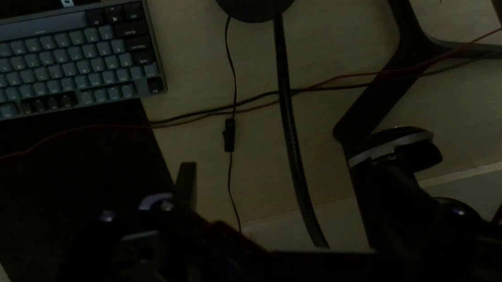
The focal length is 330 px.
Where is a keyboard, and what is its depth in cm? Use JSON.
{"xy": [70, 58], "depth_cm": 44.1}
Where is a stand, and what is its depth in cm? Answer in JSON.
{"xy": [421, 48], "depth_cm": 48.6}
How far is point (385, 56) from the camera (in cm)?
50.8
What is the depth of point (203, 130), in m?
0.553
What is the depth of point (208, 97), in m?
0.521
